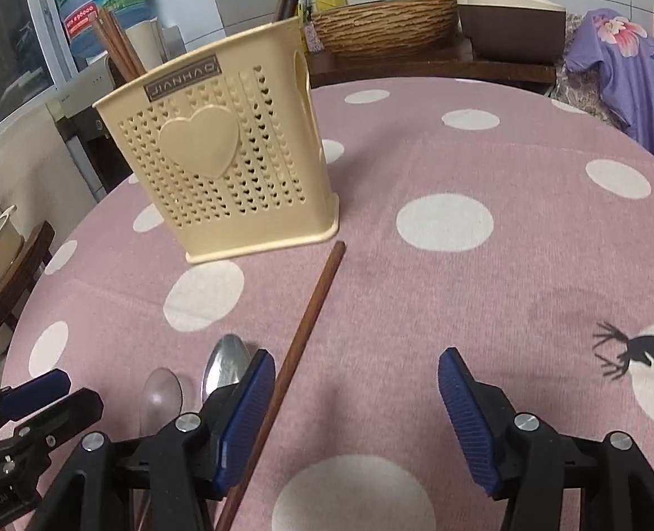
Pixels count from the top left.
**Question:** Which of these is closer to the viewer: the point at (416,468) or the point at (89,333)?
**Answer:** the point at (416,468)

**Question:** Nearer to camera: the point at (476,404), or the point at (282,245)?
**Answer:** the point at (476,404)

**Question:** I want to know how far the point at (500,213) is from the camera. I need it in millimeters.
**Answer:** about 229 mm

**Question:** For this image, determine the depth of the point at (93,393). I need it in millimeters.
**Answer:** about 135 mm

